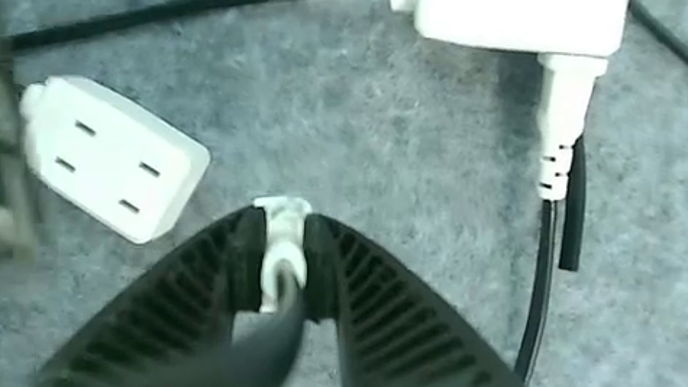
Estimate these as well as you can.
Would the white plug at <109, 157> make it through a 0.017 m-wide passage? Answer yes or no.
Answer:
no
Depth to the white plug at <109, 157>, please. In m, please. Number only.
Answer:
0.179
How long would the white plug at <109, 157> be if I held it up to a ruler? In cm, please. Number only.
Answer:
5.5
